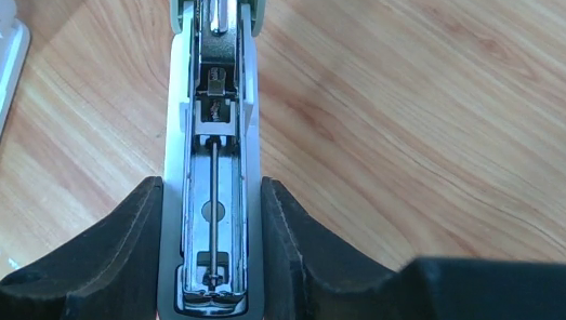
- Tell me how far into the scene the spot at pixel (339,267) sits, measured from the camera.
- 3.3 in
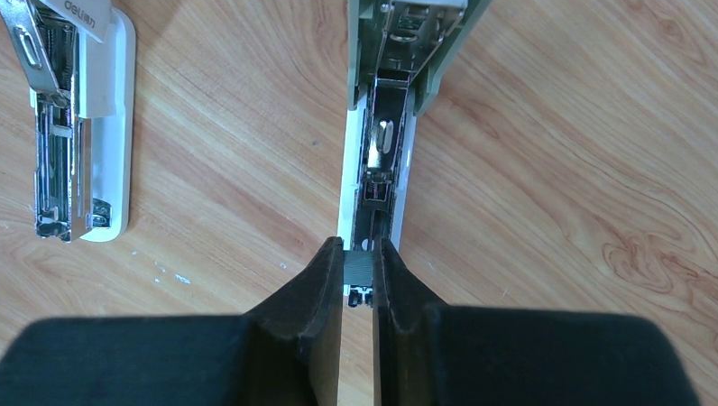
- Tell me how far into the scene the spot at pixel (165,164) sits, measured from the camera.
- 7.2 in
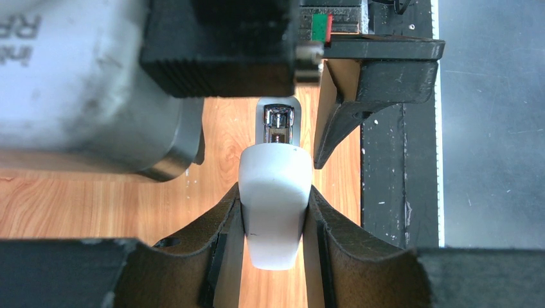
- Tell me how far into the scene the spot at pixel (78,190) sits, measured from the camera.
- 10.5 in
